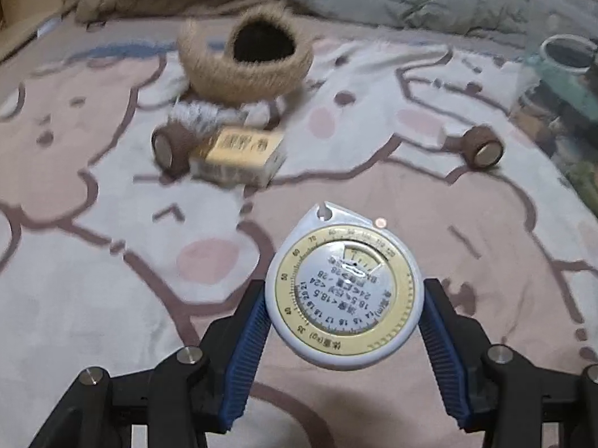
more distant: the bear-print sheet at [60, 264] or the brown tape roll: the brown tape roll
more distant: the small yellow box or the round white tape measure: the small yellow box
the round white tape measure grasp width: 5.0cm
